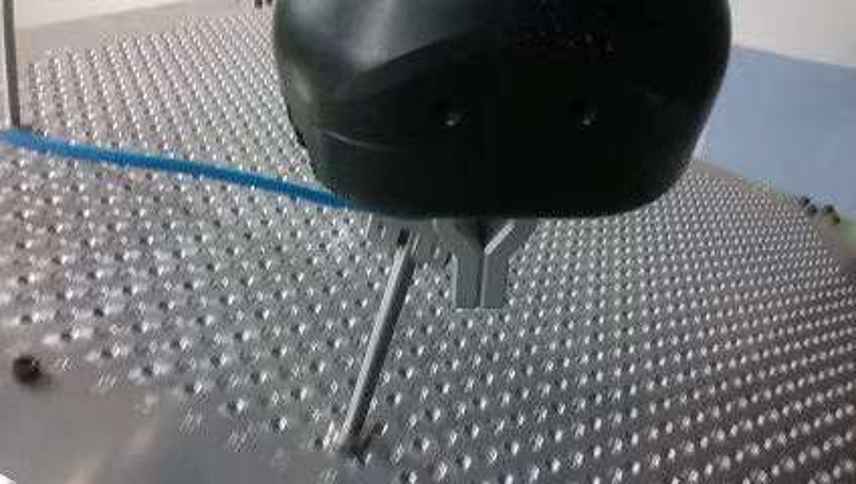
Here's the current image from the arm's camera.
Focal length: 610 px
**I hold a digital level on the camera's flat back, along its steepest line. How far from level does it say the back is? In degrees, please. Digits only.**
60

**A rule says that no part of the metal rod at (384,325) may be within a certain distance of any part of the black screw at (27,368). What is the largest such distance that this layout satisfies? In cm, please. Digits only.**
12.3

